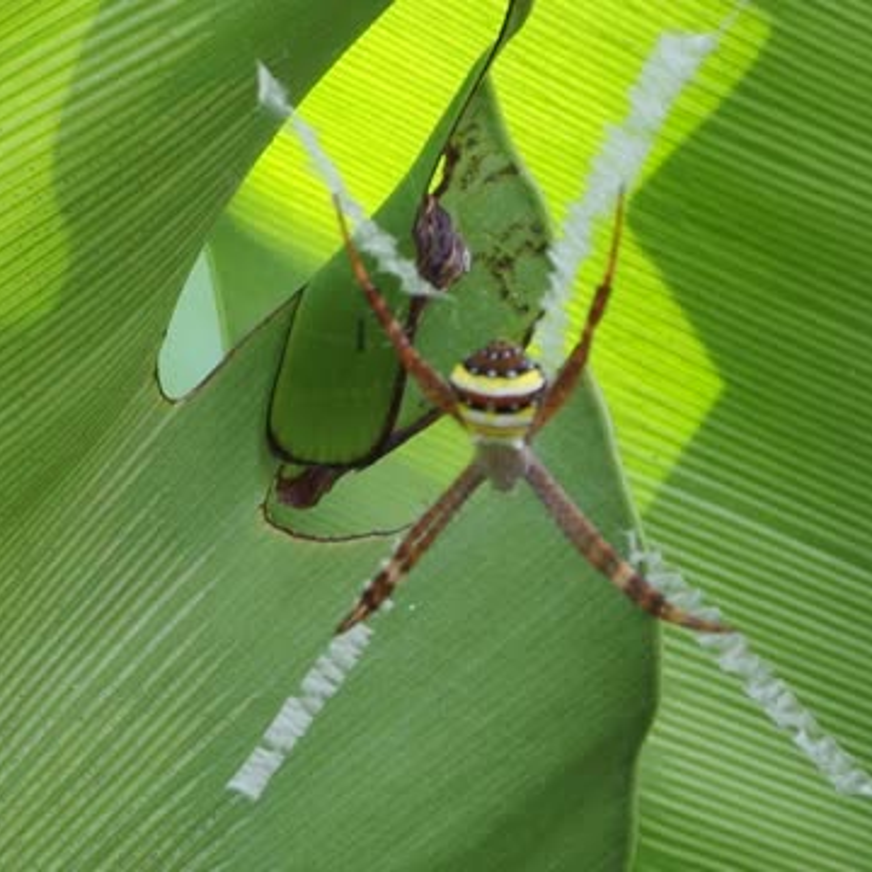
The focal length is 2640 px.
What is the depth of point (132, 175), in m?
0.198
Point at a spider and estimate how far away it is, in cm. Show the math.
Location: (505, 444)
Edge pixels: (340, 202), (660, 618)
Size in the image = √((660 − 340)² + (618 − 202)²) = 525 px
Physical size ≈ 4.2 cm
Distance from the camera = focal length × physical size ÷ size in the image = 2640 × 4.2 ÷ 525 = 21.1 cm
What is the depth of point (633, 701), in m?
0.215
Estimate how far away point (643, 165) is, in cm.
22.7
